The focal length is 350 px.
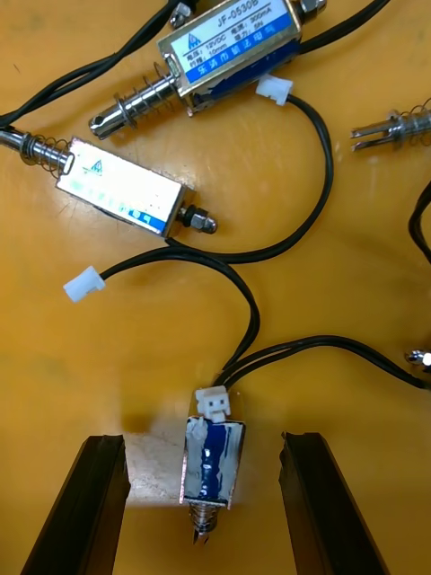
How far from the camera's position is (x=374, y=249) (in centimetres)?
9.5

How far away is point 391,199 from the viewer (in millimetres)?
92

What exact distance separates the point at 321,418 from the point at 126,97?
4.08 inches

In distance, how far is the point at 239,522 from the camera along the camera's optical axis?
114mm

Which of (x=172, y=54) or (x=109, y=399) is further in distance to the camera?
(x=109, y=399)

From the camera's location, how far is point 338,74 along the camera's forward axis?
8.9 cm

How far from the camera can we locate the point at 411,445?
103 millimetres

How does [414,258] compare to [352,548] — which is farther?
[414,258]

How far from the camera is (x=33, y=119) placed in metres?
0.099

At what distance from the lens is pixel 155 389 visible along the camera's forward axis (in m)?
0.109

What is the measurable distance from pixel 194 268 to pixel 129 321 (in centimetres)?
2.6

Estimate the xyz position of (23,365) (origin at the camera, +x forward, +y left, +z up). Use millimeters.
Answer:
(113, 59, -28)

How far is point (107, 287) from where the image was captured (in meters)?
0.105

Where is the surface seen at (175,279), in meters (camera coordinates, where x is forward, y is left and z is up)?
(0.102, 0.009, 0.000)

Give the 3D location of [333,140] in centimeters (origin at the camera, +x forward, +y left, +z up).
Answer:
(9.1, -3.3, 3.6)

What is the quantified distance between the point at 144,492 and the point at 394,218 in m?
0.115

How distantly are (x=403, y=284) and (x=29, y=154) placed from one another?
4.12 inches

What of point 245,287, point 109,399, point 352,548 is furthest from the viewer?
point 109,399

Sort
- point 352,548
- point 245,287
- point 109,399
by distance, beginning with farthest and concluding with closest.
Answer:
point 109,399
point 245,287
point 352,548

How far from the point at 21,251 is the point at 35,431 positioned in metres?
0.061

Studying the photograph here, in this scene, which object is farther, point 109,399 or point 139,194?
point 109,399

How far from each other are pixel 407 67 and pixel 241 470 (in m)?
0.122

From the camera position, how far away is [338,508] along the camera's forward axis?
7.4 centimetres
